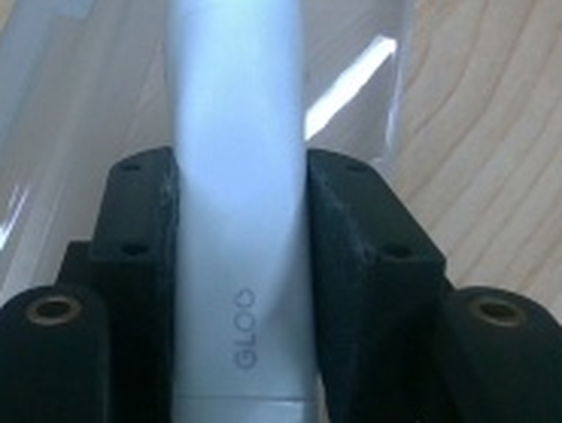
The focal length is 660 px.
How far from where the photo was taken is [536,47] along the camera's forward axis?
17.8 centimetres

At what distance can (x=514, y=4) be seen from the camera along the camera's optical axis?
0.184m

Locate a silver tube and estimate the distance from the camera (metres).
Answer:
[235,199], 0.094 metres

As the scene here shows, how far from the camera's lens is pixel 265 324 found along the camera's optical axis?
0.295 feet

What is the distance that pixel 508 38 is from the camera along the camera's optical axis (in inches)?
7.06

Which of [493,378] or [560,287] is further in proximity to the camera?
[560,287]

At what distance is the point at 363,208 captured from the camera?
0.087m

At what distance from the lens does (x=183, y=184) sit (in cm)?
9.6

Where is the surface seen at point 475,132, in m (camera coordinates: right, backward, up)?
(0.046, -0.168, 0.019)

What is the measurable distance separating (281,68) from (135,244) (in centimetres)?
4.0

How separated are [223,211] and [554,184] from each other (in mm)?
97

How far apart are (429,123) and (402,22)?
32mm

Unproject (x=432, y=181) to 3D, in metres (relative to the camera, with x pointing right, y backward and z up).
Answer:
(0.035, -0.163, 0.007)

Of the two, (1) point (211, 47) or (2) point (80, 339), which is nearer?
(2) point (80, 339)

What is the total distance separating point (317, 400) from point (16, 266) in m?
0.099

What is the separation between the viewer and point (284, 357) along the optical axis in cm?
9.0

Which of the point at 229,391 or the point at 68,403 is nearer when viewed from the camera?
the point at 68,403

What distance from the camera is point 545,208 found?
0.522 ft

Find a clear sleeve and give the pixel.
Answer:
(34, 126)
